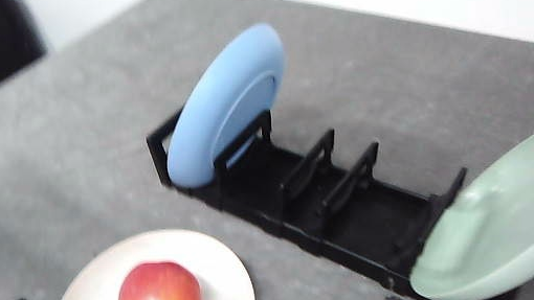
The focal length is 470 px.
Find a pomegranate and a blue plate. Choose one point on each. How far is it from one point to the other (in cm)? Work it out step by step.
Pomegranate: at (160, 295), depth ≈ 41.3 cm
Blue plate: at (239, 84), depth ≈ 45.9 cm
Offset in the image plane ≈ 20.8 cm
Depth offset = 45.9 - 41.3 = 4.6 cm
Total distance = √(offset in the image plane² + depth offset²) = √(20.8² + 4.6²) = 21.3 cm
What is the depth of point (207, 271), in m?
0.50
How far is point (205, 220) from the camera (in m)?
0.56
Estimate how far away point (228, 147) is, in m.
0.53
